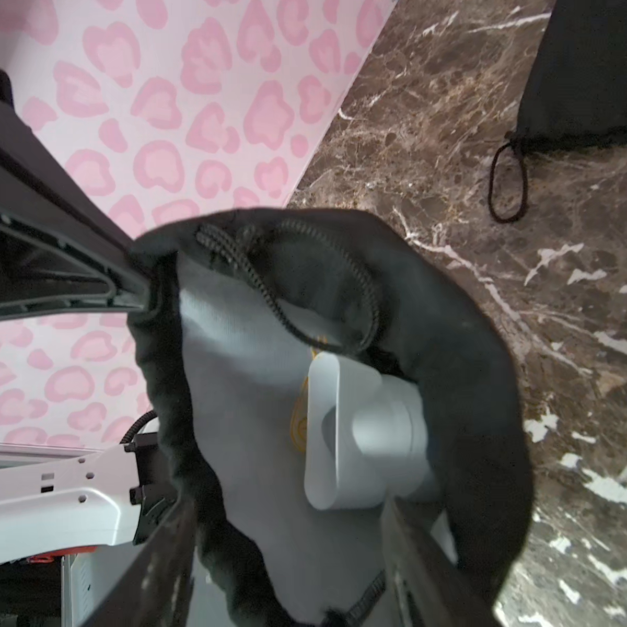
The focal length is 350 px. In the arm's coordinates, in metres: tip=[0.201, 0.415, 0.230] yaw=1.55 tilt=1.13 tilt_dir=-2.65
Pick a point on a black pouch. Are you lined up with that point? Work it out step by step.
Black pouch: at (239, 264)
Going straight down, the gripper lands at: (526, 505)
Offset right in the picture ~ -0.005 m
Offset up in the picture ~ 0.069 m
Picture right, in the arm's axes = (cos(yaw), sin(yaw)) = (cos(1.55), sin(1.55)) = (0.021, 1.000)
Picture up, in the arm's axes = (-sin(yaw), cos(yaw)) = (-1.000, 0.021)
Move = offset right * picture right + offset up * picture up = -0.005 * (0.021, 1.000) + 0.069 * (-1.000, 0.021) = (-0.069, -0.004) m
Target = tip + move = (0.201, 0.415) + (-0.069, -0.004) = (0.132, 0.411) m
Distance to move = sqrt((-0.069)**2 + (-0.004)**2) = 0.069 m
Lined up (within 0.02 m)? 0.069 >= 0.02, so no
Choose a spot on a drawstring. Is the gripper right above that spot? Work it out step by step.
Drawstring: at (215, 240)
Going straight down, the gripper lands at: (526, 505)
Offset right in the picture ~ -0.008 m
Offset up in the picture ~ 0.075 m
Picture right, in the arm's axes = (cos(yaw), sin(yaw)) = (cos(1.55), sin(1.55)) = (0.021, 1.000)
Picture up, in the arm's axes = (-sin(yaw), cos(yaw)) = (-1.000, 0.021)
Move = offset right * picture right + offset up * picture up = -0.008 * (0.021, 1.000) + 0.075 * (-1.000, 0.021) = (-0.075, -0.006) m
Target = tip + move = (0.201, 0.415) + (-0.075, -0.006) = (0.126, 0.409) m
Distance to move = sqrt((-0.075)**2 + (-0.006)**2) = 0.075 m
Lined up (within 0.02 m)? 0.075 >= 0.02, so no
